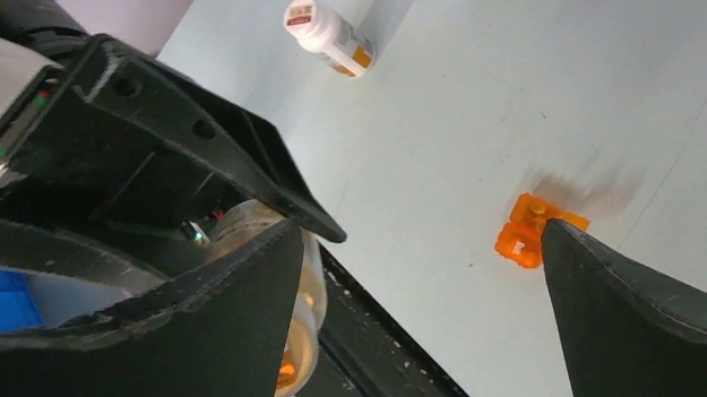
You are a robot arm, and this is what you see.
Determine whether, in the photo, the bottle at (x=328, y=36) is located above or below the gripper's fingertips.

above

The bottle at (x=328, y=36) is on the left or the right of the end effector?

left

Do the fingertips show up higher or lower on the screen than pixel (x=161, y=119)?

lower

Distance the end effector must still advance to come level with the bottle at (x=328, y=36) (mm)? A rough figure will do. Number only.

327

